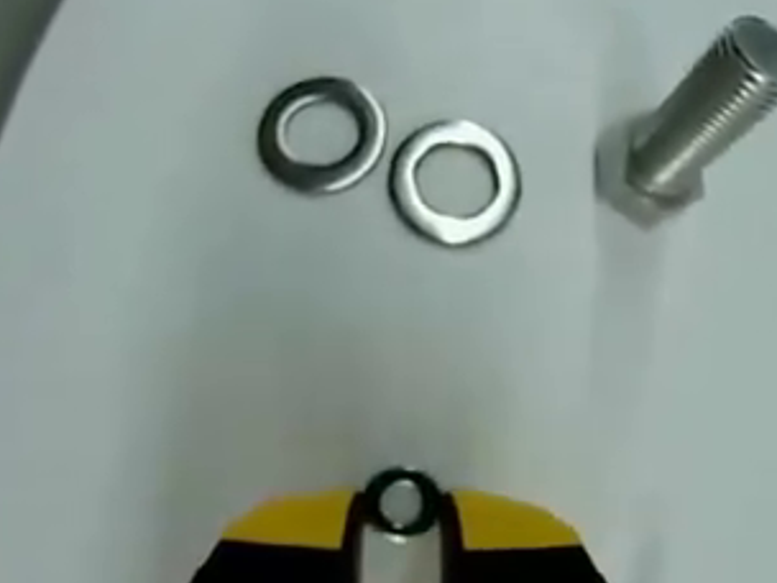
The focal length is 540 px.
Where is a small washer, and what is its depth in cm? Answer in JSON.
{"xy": [453, 231], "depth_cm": 13.8}
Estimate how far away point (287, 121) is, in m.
0.148
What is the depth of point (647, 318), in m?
0.132
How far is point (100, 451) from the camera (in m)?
0.124
